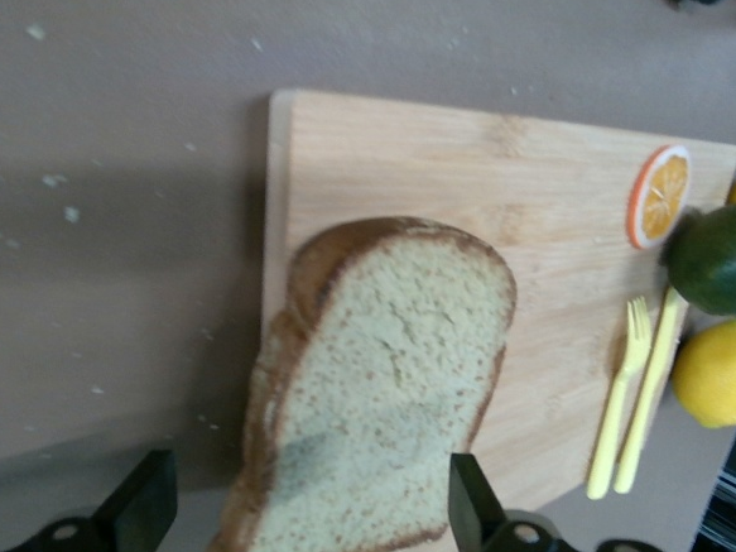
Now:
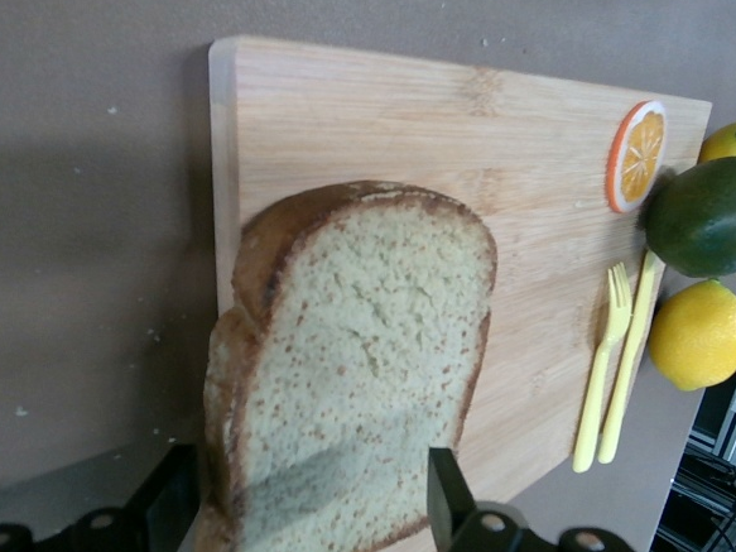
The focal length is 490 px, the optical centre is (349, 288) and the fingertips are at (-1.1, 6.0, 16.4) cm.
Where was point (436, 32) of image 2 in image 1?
[468, 82]
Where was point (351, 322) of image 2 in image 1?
[384, 334]
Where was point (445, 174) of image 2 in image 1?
[468, 208]
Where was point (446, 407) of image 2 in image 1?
[456, 428]
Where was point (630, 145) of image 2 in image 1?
[652, 186]
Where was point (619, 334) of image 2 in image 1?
[637, 365]
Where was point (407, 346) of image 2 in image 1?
[428, 364]
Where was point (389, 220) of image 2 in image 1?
[427, 251]
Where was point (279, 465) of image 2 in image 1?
[307, 450]
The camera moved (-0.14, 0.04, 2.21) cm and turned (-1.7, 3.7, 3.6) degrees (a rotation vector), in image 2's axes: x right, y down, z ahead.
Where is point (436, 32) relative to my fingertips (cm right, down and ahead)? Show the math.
Match in image 1: (468, 82)
Lens distortion: small
Without the rotation = (468, 82) rotated by (1.7, -3.7, -3.6) degrees = (423, 61)
Shift in y = 61 - 32 = 29 px
Pixels from centre = 61 - 288 = -227 px
Depth = (focal length · move down - pixels from centre · move ahead) / shift = (490 · 0.04 - (-227) · 2.21) / 29 = (19.6 - (-501.67)) / 29 = 521.27 / 29 = 18.0 cm
Right of the camera = (x - centre x) · depth / focal length = (436 - 349) · 18.0 / 490 = 3.2 cm
Down from the camera = (y - centre y) · depth / focal length = (32 - 288) · 18.0 / 490 = -9.4 cm
Offset = (right, down, depth) - fingertips = (3.2, -9.4, 18.0) - (-1.1, 6.0, 16.4) = (4.3, -15.4, 1.6) cm
Between the fingers? no
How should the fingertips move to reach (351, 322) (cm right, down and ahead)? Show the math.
Match in image 1: (384, 334)
Lens distortion: small
Without the rotation = (384, 334) rotated by (1.7, -3.7, -3.6) degrees = (355, 318)
Shift in x = 355 - 351 = 4 px, too small to triangulate
Depth ≈ 14.5 cm
Right of the camera = (x - centre x) · depth / focal length = (351 - 349) · 14.5 / 490 = 0.1 cm
Down from the camera = (y - centre y) · depth / focal length = (322 - 288) · 14.5 / 490 = 1.0 cm
Offset = (right, down, depth) - fingertips = (0.1, 1.0, 14.5) - (-1.1, 6.0, 16.4) = (1.2, -5.0, -1.9) cm
Between the fingers? no
